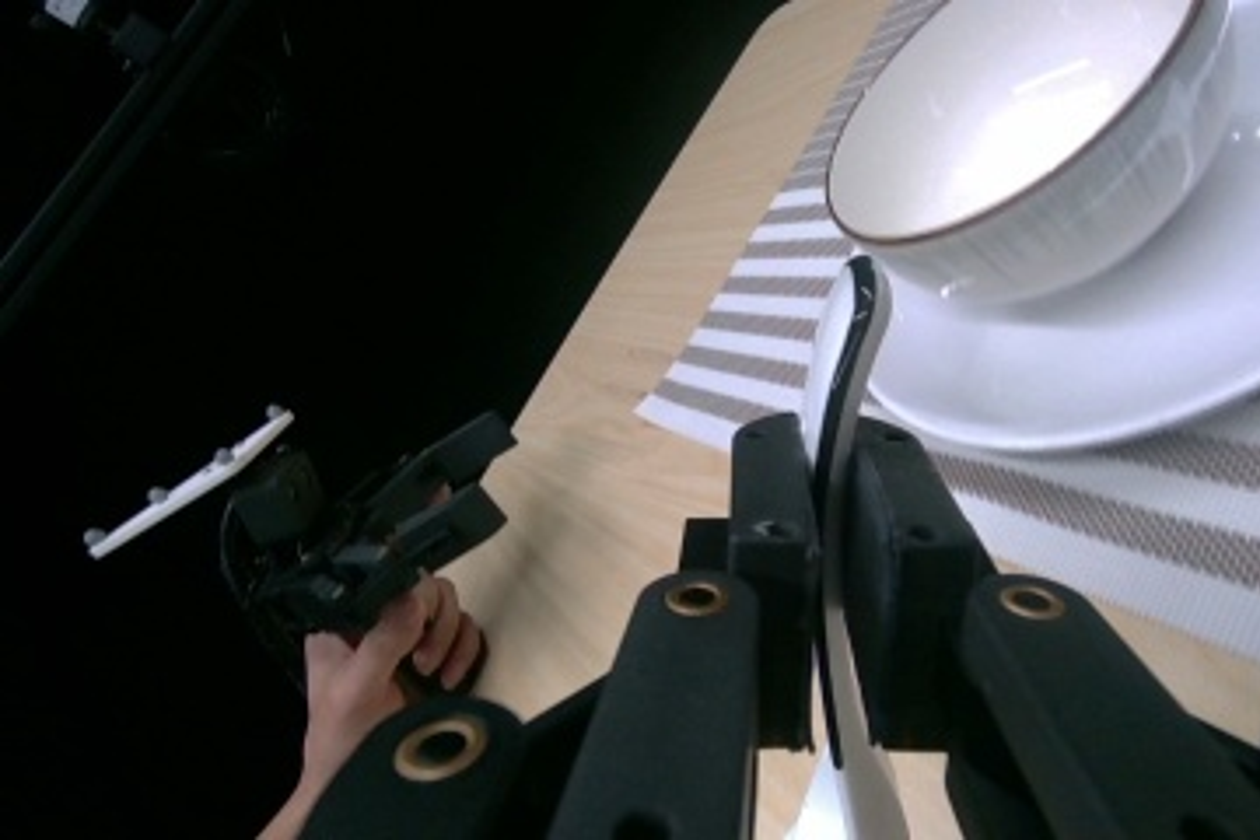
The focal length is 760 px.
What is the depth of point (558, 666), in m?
0.35
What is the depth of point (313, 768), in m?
0.35
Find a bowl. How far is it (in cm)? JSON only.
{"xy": [1030, 120], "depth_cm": 23.7}
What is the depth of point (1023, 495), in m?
0.22
